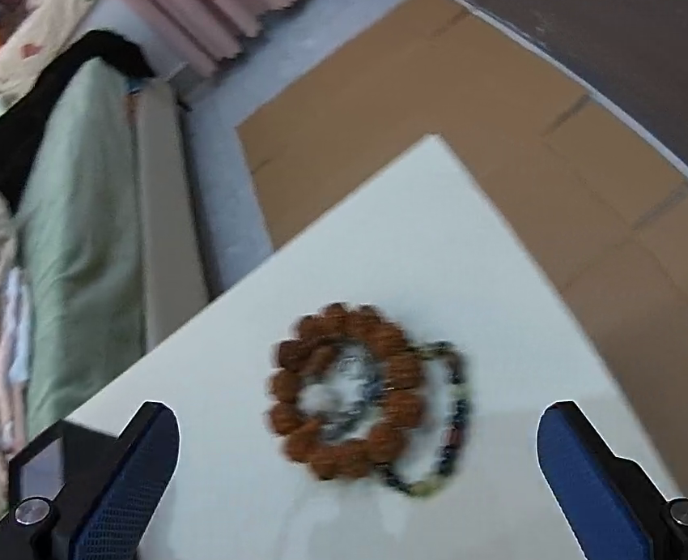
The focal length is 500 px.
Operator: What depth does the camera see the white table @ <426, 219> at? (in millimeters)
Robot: 281 mm
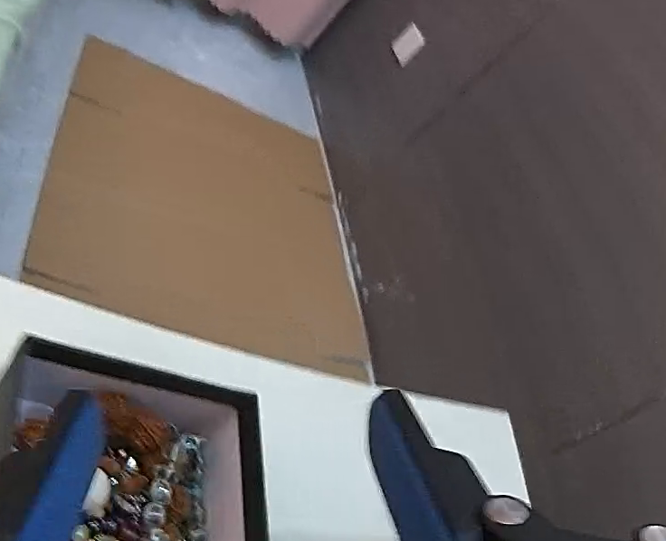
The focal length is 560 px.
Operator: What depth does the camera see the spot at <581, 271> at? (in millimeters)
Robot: 832 mm
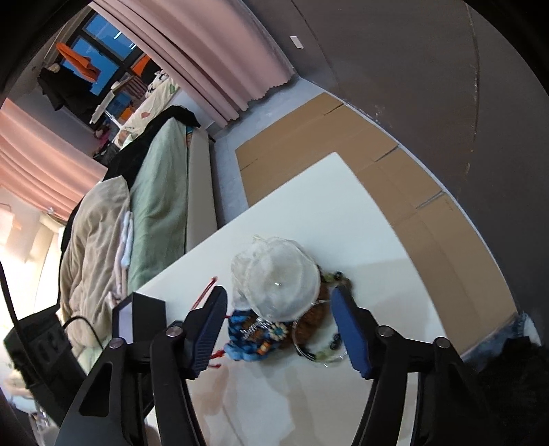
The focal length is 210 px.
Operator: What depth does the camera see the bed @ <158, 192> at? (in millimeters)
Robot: 619 mm
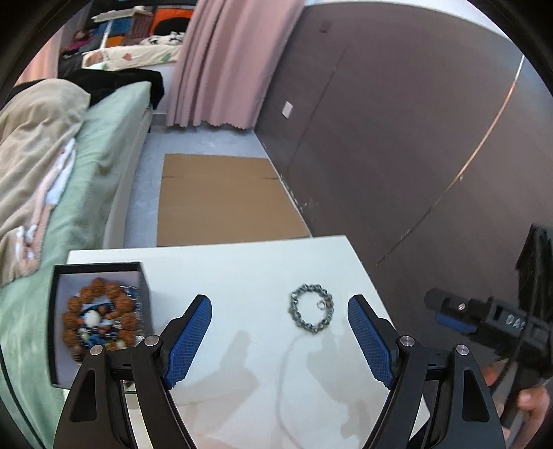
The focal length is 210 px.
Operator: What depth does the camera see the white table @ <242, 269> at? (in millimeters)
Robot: 262 mm
